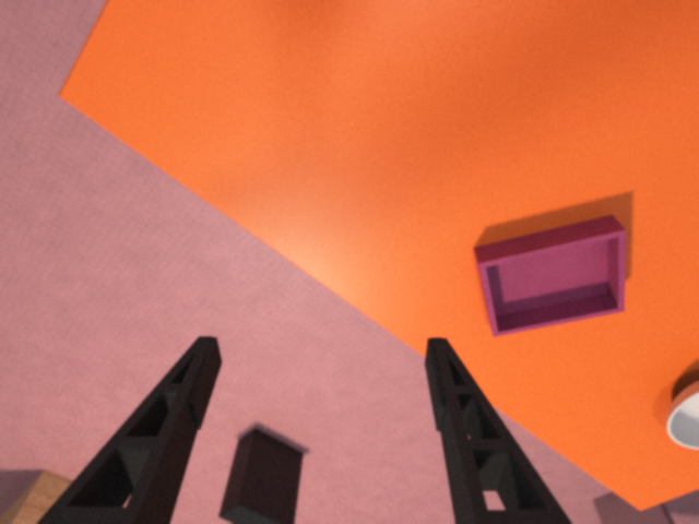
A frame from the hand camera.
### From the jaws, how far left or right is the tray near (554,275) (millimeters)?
Right by 191 millimeters.

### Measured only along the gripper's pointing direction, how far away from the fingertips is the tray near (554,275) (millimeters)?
224 millimeters.

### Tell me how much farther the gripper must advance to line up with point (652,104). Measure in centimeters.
22.2 centimeters.

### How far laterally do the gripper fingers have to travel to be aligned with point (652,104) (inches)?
Right by 8.8 inches.

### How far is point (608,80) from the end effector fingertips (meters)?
0.294 meters.

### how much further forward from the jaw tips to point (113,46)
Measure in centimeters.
23.1 centimeters.

